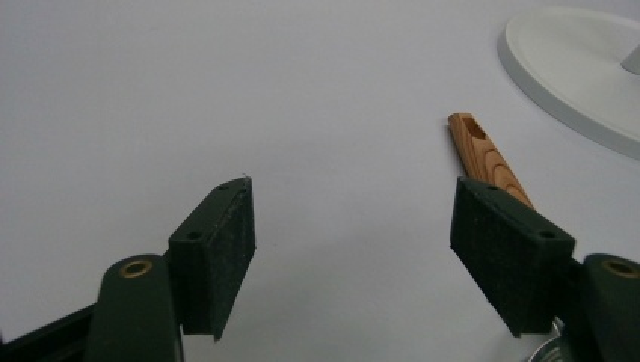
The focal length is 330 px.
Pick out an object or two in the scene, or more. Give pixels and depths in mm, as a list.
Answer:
- handle [483, 154]: 173 mm

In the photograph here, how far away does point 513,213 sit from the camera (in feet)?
0.254

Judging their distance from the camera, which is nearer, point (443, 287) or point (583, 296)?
point (583, 296)

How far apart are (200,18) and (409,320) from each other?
26.2cm

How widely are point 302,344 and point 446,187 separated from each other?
109 millimetres

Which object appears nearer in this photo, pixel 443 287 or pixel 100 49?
pixel 443 287

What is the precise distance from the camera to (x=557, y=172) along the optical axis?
7.61 inches

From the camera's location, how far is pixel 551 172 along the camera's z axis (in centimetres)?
19.3

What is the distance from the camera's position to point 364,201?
166 mm

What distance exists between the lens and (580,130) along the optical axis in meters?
0.219

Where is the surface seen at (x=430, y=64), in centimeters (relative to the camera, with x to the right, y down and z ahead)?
(8.6, -9.1, 25.3)

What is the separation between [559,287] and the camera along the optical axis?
0.225ft

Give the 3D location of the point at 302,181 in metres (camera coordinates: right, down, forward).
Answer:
(-0.009, 0.000, 0.170)

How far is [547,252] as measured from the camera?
0.067 metres

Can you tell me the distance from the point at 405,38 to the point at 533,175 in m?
0.153

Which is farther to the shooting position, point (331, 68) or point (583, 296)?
point (331, 68)

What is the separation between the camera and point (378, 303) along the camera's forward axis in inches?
5.31

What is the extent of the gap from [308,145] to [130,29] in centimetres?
17.3
